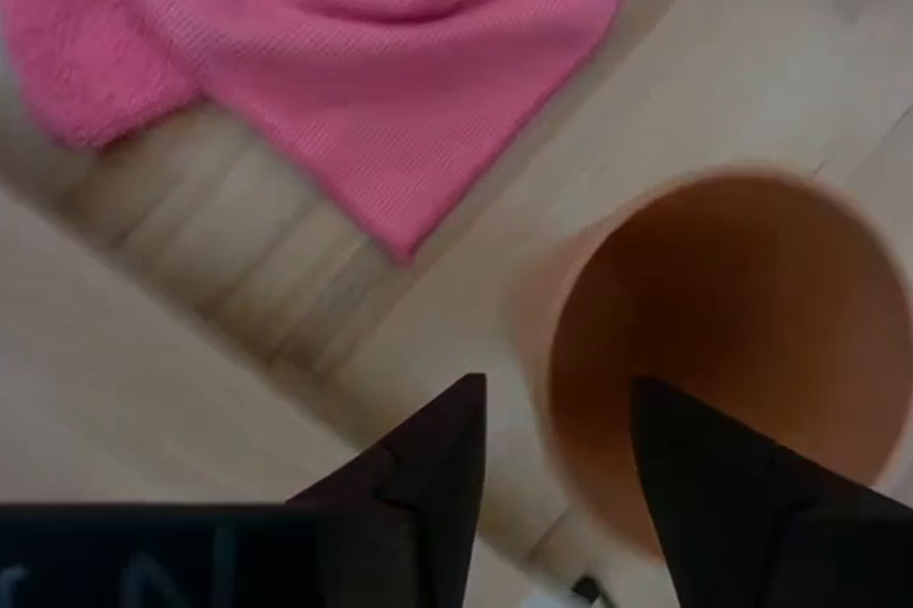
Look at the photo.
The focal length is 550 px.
**Question:** Would you say the cloth seen at column 389, row 86 is less than 12 inches from the gripper's fingertips? Yes or no?
**Answer:** yes

